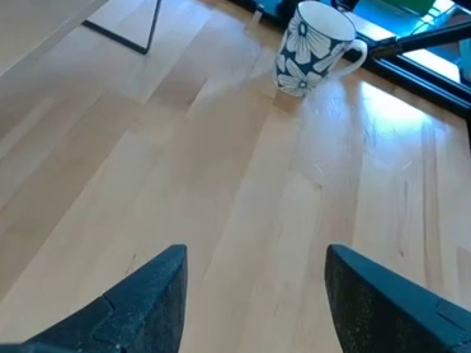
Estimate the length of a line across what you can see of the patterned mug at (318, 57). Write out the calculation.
Physical span ≈ 11.9 cm
Opposite edges: (301, 95), (340, 13)
Apparent span = √((340 − 301)² + (95 − 13)²) = 91 px
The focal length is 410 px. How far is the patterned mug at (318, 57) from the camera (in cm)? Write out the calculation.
Depth = focal length × physical span / apparent span = 410 × 11.9 / 91 = 53.6 cm
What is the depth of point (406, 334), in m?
0.07
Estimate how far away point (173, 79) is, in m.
0.54
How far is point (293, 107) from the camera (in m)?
0.58
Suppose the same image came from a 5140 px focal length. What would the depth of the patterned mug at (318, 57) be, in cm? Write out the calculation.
Depth = focal length × physical span / apparent span = 5140 × 11.9 / 91 = 672.2 cm
